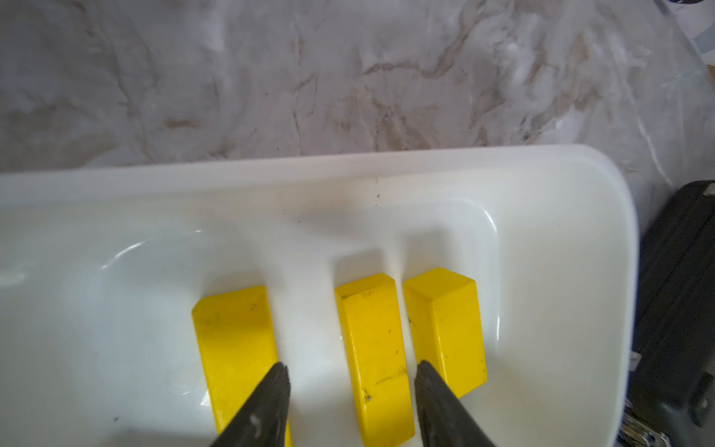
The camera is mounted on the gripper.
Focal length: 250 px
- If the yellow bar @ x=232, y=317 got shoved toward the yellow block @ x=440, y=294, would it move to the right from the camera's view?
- Yes
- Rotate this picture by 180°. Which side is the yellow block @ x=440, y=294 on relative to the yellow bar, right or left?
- Left
